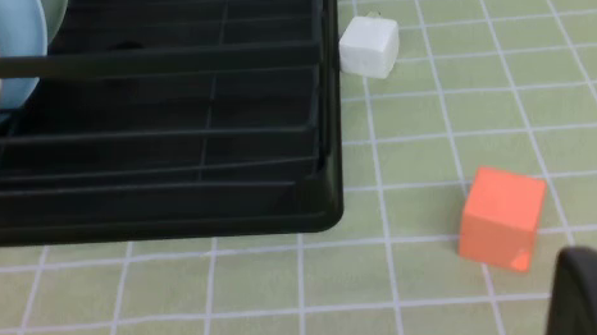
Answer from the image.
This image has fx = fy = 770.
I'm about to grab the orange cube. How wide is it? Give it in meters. Best guess: 0.039 m.
